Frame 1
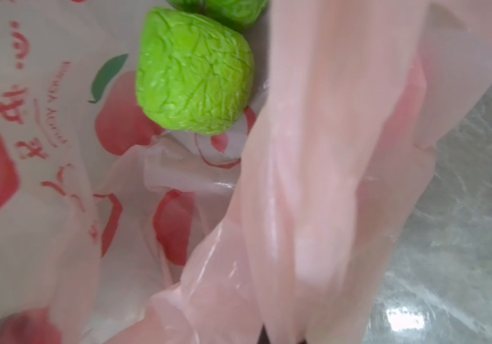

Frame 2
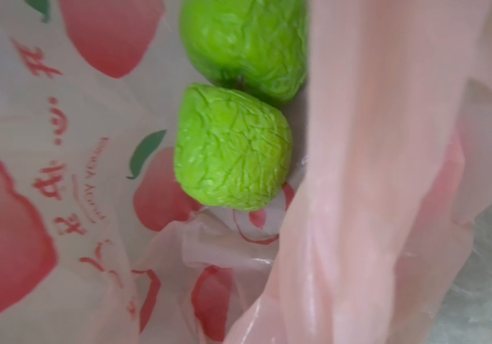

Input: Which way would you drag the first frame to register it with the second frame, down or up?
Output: down
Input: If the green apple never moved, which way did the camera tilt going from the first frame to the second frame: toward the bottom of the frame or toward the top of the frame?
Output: toward the top of the frame
